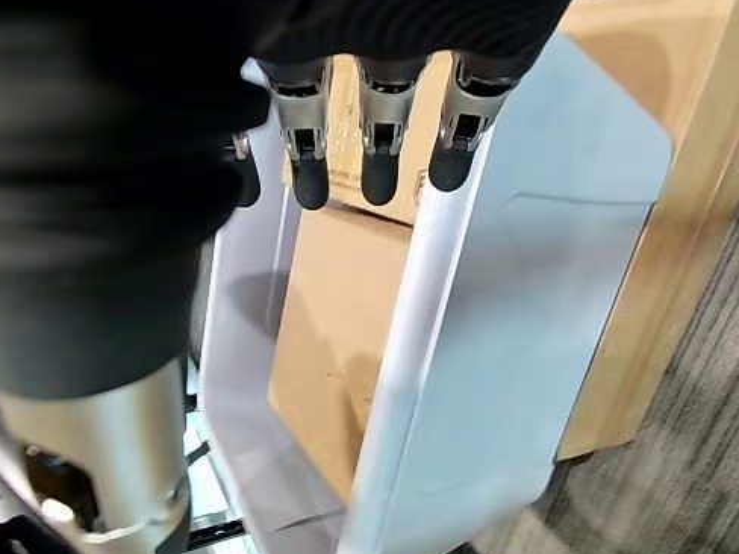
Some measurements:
<question>am i right that the spot at column 523, row 0 is further from camera than the spot at column 647, row 438</question>
<answer>no</answer>
<question>Please report the distance between the lens and the spot at column 661, row 323. I need it in cm. Leave out the unit.</question>
<answer>50.2</answer>
<question>What's the depth to the spot at column 721, row 171? I need it in cm. Leave out the unit.</question>
<answer>44.2</answer>
